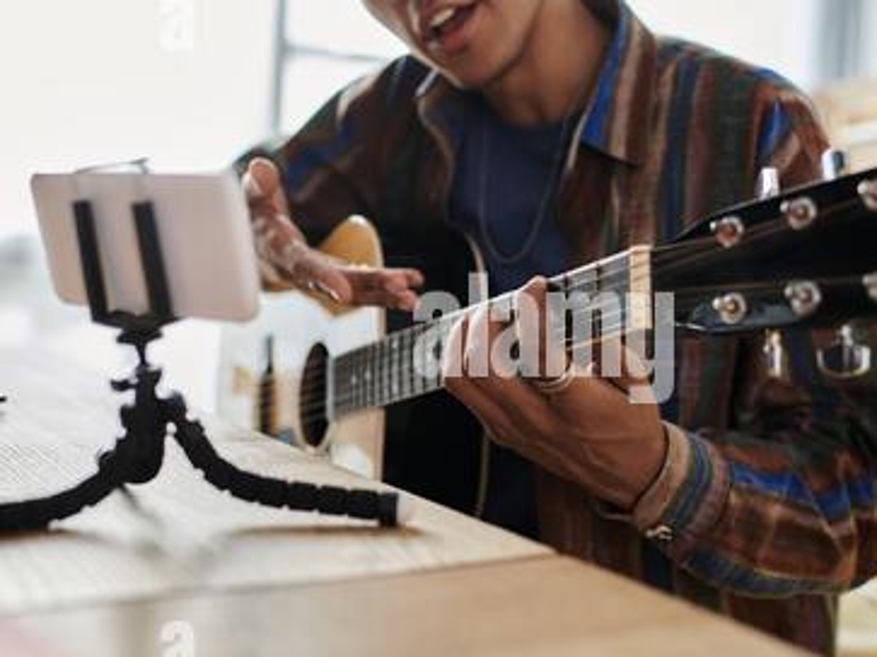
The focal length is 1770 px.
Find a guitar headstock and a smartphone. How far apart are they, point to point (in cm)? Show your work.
Guitar headstock: at (837, 249), depth ≈ 102.3 cm
Smartphone: at (182, 237), depth ≈ 101.2 cm
Gap across the image ≈ 37.5 cm
Depth gap = 102.3 − 101.2 = 1.1 cm
Total distance = √(gap across the image² + depth gap²) = √(37.5² + 1.1²) = 37.5 cm
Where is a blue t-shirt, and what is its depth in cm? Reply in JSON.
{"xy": [508, 245], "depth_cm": 149.1}
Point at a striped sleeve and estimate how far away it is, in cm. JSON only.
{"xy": [800, 443], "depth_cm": 131.0}
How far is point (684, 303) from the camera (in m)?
1.113
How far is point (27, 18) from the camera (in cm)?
199.4
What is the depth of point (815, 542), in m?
1.285
